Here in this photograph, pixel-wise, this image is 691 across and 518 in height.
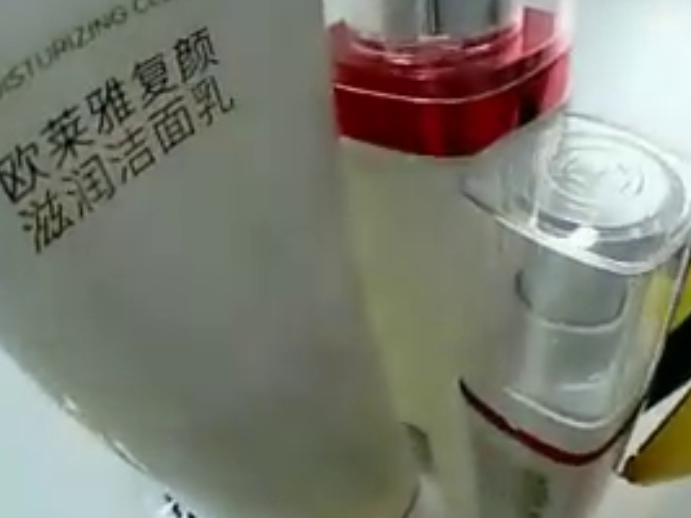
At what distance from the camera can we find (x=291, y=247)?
0.219 feet

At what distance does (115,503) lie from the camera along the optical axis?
0.568ft

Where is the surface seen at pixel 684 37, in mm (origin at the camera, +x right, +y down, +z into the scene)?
(290, -215, 404)

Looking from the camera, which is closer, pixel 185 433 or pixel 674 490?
pixel 185 433

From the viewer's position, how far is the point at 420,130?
7.1 centimetres

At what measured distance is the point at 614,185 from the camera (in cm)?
5.7

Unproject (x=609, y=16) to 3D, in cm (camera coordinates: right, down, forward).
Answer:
(23.3, -24.1, 44.8)

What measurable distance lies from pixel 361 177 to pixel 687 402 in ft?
0.252

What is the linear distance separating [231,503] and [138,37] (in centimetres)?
6.6

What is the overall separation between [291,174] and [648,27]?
1.639ft

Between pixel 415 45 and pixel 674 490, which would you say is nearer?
pixel 415 45

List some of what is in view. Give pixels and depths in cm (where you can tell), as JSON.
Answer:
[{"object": "red-collared pump bottle", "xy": [441, 146], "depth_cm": 7.1}, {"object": "REVITALIFT cleanser tube", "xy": [115, 146], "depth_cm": 4.5}, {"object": "small clear-capped pump bottle", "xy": [562, 335]}]

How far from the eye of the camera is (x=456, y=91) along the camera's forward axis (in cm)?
6.9

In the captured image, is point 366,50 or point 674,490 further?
point 674,490

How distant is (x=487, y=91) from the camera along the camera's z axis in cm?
6.9

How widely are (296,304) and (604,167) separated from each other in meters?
0.042

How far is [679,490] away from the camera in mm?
134

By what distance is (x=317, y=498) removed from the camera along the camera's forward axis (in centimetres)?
8.9
